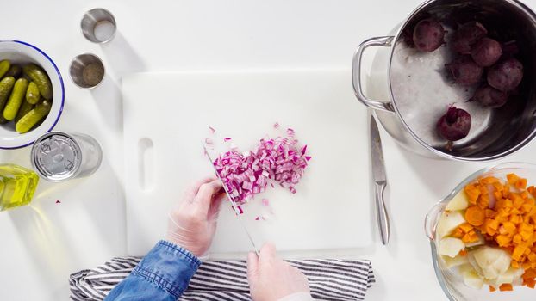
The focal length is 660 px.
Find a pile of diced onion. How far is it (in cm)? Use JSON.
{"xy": [263, 167], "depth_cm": 102.9}
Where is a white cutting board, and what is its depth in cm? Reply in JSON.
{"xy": [248, 120], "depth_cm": 105.2}
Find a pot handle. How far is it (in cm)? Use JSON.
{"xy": [358, 72], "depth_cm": 93.6}
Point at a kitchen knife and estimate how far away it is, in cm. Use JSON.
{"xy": [379, 179], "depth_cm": 104.5}
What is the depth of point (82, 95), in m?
1.06
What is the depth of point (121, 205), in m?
1.06
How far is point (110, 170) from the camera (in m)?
1.06
